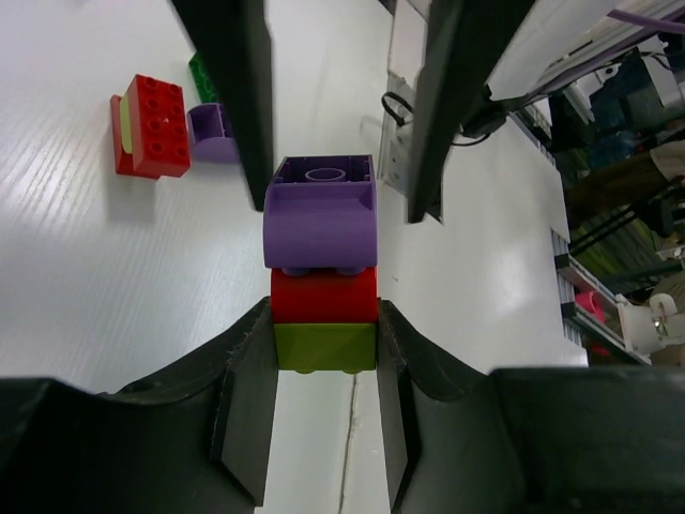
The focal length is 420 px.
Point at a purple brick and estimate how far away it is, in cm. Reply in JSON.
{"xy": [319, 209], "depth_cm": 11.9}
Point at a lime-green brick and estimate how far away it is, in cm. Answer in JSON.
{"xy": [310, 347], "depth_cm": 13.2}
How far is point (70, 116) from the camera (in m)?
0.295
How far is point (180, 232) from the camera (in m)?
0.326
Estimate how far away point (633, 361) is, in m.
0.948
